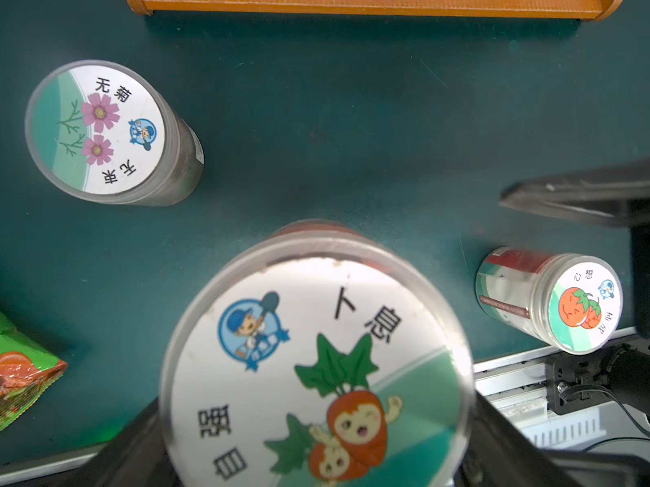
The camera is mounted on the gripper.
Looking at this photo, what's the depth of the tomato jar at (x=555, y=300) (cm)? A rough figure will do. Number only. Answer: 24
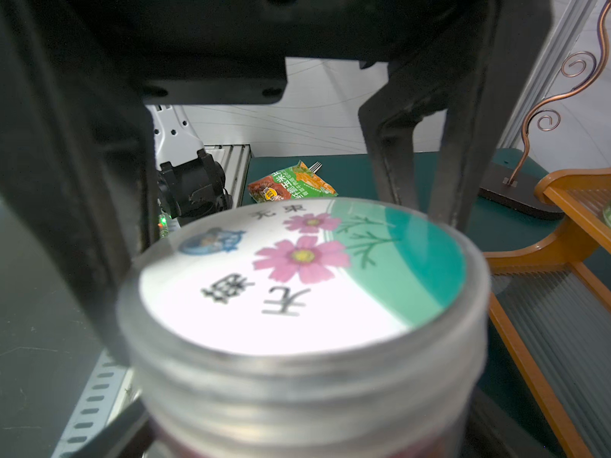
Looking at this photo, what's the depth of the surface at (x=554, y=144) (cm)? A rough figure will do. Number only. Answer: 65
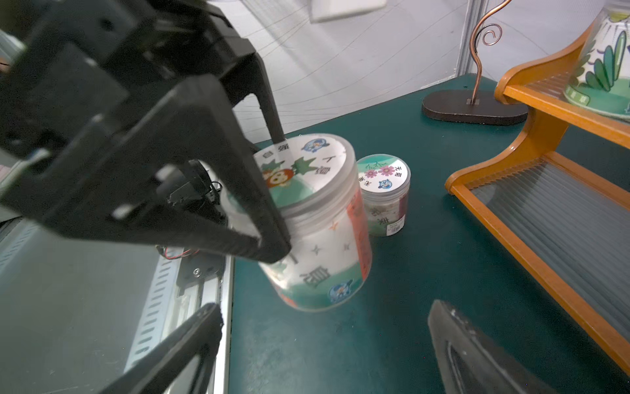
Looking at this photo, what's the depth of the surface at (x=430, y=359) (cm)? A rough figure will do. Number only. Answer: 23
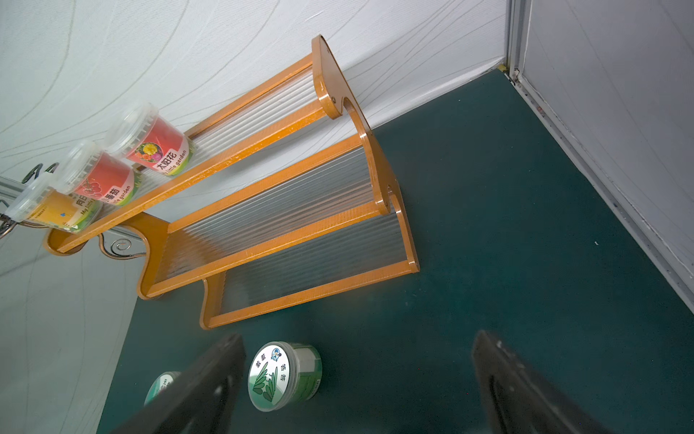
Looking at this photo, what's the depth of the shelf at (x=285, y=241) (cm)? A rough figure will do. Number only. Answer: 38
